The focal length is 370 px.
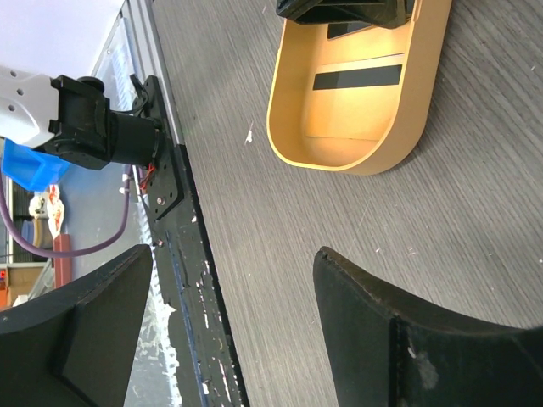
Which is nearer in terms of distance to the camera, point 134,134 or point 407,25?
point 407,25

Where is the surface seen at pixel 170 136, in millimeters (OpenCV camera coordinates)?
(-128, -85, 456)

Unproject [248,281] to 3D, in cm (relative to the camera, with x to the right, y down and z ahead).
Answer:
(-2.2, 7.3, 33.8)

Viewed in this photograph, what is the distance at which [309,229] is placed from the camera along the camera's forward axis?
0.959 feet

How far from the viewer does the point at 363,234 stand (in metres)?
0.258

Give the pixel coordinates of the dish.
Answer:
(358, 153)

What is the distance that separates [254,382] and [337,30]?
0.974ft

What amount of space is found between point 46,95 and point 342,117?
287 millimetres

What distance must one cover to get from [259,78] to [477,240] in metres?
0.232

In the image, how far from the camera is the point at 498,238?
20.2 centimetres

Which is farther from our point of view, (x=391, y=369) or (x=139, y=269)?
(x=139, y=269)

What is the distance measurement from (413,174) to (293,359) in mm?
169

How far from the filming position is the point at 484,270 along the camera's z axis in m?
0.205

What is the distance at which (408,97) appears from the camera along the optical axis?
0.689 feet

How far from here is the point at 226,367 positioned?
0.351 meters

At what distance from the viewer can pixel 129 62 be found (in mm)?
565

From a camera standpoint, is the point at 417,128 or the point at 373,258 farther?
the point at 373,258

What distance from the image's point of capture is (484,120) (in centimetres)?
21.1
